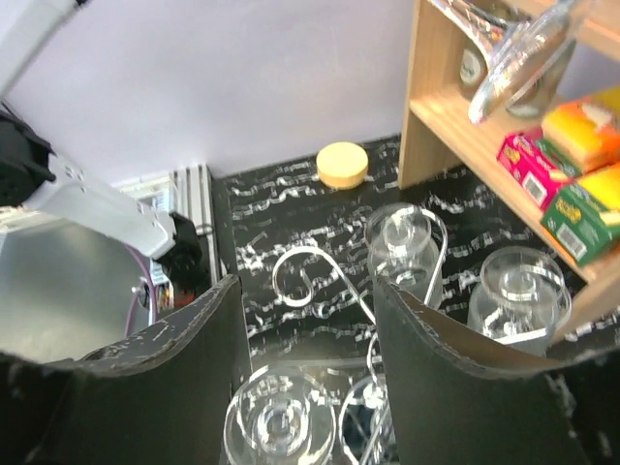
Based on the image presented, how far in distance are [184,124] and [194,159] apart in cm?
9.7

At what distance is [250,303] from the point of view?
677 millimetres

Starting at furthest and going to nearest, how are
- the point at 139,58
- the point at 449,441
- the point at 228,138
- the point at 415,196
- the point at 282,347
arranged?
the point at 228,138 > the point at 415,196 > the point at 139,58 > the point at 282,347 > the point at 449,441

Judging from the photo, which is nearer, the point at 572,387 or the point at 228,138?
the point at 572,387

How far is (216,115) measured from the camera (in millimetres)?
799

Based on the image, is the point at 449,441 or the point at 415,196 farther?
the point at 415,196

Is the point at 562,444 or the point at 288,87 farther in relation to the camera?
the point at 288,87

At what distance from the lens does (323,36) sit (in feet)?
2.35

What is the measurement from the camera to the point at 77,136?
0.76m

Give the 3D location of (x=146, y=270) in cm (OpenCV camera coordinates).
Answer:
(-32.5, 6.6, 73.6)

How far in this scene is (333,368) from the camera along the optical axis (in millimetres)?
596

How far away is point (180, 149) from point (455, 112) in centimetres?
58.0

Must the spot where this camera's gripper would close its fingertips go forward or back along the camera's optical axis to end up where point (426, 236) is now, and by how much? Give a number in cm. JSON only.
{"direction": "forward", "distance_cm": 16.7}

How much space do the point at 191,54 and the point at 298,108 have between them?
0.794 feet

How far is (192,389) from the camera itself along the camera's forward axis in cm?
8.5

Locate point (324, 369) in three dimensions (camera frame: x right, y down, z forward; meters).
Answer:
(0.016, 0.209, 0.597)

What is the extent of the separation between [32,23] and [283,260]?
497 mm

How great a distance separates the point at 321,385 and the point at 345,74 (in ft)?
1.99

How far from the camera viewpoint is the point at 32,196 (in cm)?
41.8

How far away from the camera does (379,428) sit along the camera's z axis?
52.7 centimetres

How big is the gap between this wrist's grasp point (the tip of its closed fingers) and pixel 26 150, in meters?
0.42

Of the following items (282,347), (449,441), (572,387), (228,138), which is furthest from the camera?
(228,138)

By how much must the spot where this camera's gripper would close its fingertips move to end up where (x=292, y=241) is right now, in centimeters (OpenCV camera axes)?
(-4.1, -0.9, 59.6)

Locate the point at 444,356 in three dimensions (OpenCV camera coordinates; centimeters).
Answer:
(2.5, 2.3, 7.3)

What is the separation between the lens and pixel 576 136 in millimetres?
418

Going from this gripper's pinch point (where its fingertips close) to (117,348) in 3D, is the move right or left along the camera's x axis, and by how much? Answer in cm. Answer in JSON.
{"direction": "left", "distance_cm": 4.0}

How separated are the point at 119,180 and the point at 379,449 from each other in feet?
2.53
